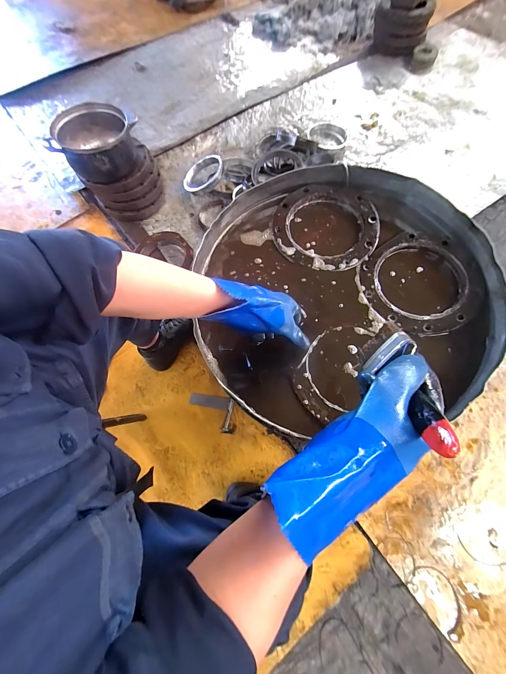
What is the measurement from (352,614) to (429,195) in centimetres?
96.3

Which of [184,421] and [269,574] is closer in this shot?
[269,574]

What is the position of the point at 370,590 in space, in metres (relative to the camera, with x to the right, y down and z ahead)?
(0.286, 0.622, 0.654)

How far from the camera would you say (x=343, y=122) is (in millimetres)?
1178

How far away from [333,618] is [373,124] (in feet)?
5.658

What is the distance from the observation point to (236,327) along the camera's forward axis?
1.374 ft

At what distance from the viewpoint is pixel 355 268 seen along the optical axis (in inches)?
21.89

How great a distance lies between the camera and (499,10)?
1473 millimetres

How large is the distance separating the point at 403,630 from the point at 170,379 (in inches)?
34.08

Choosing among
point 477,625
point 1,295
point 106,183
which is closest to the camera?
point 1,295

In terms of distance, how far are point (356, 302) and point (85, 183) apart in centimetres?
98.4

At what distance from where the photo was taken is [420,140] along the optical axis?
3.727 ft

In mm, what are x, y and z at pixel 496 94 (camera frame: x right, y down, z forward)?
(1057, -1054, 1200)

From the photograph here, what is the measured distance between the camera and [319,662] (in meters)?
0.604

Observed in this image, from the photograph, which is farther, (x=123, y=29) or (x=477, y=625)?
(x=123, y=29)

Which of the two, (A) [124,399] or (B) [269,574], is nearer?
(B) [269,574]

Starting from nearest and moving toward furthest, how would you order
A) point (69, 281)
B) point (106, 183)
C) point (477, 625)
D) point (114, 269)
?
point (69, 281), point (114, 269), point (477, 625), point (106, 183)

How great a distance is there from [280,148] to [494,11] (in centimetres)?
164.2

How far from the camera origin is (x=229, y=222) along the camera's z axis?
606mm

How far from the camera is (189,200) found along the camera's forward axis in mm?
1082

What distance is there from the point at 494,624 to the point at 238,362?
884 millimetres

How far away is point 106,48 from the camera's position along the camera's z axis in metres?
1.638

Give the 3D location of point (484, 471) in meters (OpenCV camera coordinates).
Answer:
(0.635, 0.370, 0.743)
